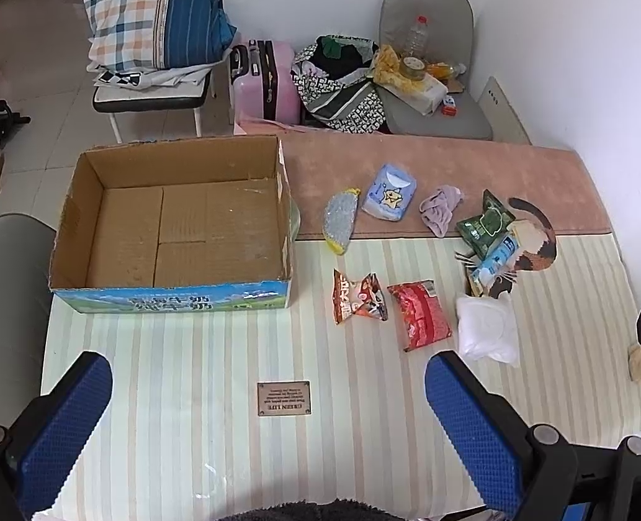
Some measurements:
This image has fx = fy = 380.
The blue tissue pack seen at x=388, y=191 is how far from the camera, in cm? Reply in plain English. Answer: The blue tissue pack seen at x=388, y=191 appears at a camera distance of 64.4 cm.
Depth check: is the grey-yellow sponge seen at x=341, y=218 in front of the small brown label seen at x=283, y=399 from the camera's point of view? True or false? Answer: False.
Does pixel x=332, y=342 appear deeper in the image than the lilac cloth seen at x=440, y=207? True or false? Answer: False.
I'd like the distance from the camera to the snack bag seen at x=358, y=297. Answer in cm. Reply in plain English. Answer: The distance from the camera to the snack bag seen at x=358, y=297 is 53.8 cm.
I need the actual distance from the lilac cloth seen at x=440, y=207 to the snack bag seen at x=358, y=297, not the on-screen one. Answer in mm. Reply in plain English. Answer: As the crow flies, the lilac cloth seen at x=440, y=207 to the snack bag seen at x=358, y=297 is 231 mm.
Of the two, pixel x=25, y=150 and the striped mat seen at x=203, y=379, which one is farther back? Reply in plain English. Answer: Ranking pixel x=25, y=150 and the striped mat seen at x=203, y=379 by depth, the farther comes out as pixel x=25, y=150.
